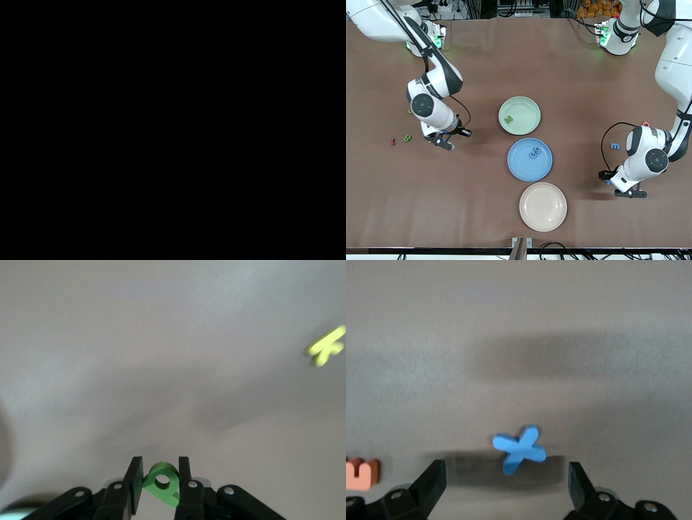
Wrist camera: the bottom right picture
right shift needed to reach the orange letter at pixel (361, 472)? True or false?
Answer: false
